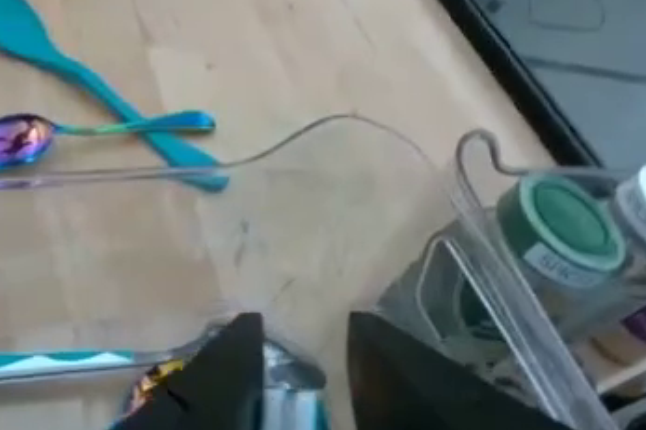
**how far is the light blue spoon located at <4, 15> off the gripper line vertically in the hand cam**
Target offset 5.1cm up.

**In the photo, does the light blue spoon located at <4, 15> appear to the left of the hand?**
yes

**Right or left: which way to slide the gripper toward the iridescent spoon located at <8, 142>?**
Pretty sure it's left.

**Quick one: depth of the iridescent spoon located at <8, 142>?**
Depth: 28.5cm.

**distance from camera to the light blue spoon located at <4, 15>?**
The depth is 32.8cm.

